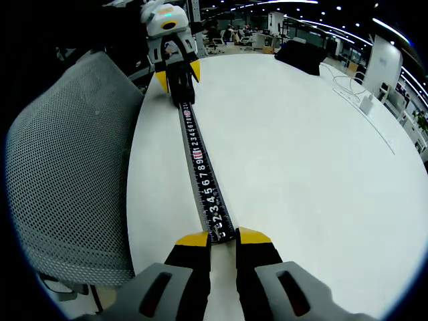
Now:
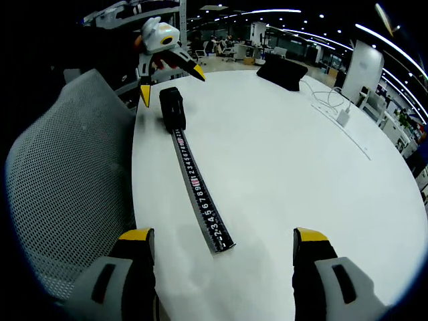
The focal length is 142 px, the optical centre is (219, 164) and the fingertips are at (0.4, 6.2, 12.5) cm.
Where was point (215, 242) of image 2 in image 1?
[212, 230]
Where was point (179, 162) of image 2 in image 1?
[182, 135]
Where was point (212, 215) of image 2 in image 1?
[213, 194]
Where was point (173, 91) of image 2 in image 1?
[183, 65]
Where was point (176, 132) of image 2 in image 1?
[183, 105]
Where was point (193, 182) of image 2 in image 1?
[195, 154]
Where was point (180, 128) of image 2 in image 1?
[188, 102]
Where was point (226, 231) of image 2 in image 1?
[228, 217]
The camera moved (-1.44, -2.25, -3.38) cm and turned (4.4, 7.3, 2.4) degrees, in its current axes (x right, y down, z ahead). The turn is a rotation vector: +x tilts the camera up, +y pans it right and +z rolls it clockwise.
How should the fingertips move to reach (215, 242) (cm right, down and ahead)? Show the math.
Same point in image 1: (212, 230)
Lens distortion: large, but it has little effect on this depth
Corrected for the turn = (212, 230) rotated by (-4.4, -7.3, -2.4) degrees = (196, 245)
Shift in x = 196 - 215 = -19 px
Pixels from centre = 196 - 219 = -23 px
Depth = (focal length · move right - pixels from centre · move ahead) / shift = (142 · (-1.44) - (-23) · (-3.38)) / (-19) = (-204.48 - 77.74) / (-19) = -282.22 / (-19) = 14.9 cm
Right of the camera ≈ -0.4 cm
Down from the camera ≈ 9.3 cm
Offset = (right, down, depth) - fingertips = (-0.4, 9.3, 14.9) - (0.4, 6.2, 12.5) = (-0.8, 3.1, 2.4) cm
If I closed now, would that point be between the fingertips? no
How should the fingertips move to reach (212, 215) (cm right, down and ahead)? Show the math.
Same point in image 1: (213, 194)
Lens distortion: small
Corrected for the turn = (213, 194) rotated by (-4.4, -7.3, -2.4) degrees = (196, 207)
Shift in x = 196 - 212 = -16 px
Pixels from centre = 196 - 219 = -23 px
Depth = (focal length · move right - pixels from centre · move ahead) / shift = (142 · (-1.44) - (-23) · (-3.38)) / (-16) = (-204.48 - 77.74) / (-16) = -282.22 / (-16) = 17.6 cm
Right of the camera ≈ -0.9 cm
Down from the camera ≈ 6.6 cm
Offset = (right, down, depth) - fingertips = (-0.9, 6.6, 17.6) - (0.4, 6.2, 12.5) = (-1.3, 0.4, 5.1) cm
If I closed now, would that point be between the fingertips? no
